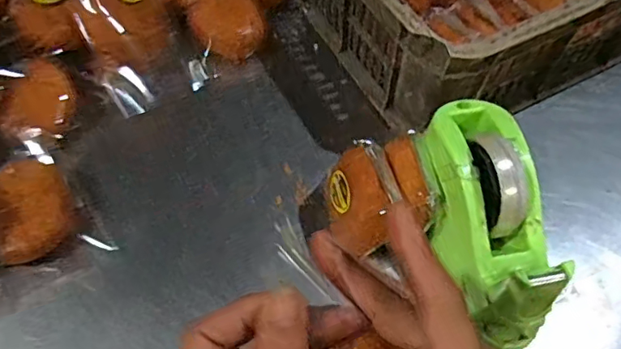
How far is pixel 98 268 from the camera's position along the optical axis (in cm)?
49.4

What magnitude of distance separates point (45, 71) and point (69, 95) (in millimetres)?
32

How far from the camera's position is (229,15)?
625 mm

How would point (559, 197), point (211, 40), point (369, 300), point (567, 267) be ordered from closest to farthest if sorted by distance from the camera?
point (369, 300) → point (567, 267) → point (559, 197) → point (211, 40)

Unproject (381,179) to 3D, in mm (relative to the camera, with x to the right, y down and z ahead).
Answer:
(59, 5, 453)

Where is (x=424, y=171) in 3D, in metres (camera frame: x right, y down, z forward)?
(0.097, -0.002, 0.463)

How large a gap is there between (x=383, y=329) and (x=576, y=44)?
468 millimetres

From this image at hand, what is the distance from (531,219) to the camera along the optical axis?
0.438 meters

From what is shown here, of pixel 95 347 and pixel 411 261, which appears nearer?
pixel 411 261

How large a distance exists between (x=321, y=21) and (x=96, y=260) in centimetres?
37.7

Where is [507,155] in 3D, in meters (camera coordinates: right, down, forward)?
(0.153, -0.015, 0.426)

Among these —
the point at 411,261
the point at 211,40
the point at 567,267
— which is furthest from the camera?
the point at 211,40

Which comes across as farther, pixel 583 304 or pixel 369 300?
pixel 583 304

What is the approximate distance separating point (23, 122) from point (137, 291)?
0.673 feet

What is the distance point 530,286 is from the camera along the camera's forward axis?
382 mm

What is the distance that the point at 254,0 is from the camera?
0.622 meters

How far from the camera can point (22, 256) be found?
47.0 cm

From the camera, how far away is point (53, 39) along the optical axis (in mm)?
555

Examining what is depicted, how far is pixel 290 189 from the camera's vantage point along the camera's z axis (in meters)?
0.552

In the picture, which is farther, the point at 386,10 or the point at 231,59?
the point at 231,59

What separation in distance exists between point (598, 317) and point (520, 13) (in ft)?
0.984

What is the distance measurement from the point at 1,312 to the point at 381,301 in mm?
385

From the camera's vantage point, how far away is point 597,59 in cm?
61.2
